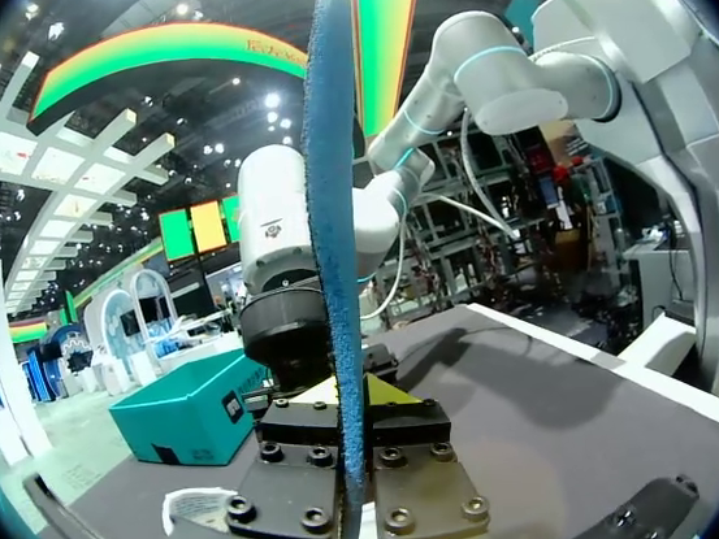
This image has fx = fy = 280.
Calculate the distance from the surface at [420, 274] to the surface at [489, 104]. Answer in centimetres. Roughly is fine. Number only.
210
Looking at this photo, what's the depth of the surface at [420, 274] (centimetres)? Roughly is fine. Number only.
233
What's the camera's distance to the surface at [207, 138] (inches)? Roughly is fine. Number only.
193
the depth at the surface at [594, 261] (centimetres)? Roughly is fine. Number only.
237
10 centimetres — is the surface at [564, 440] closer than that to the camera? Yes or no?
No
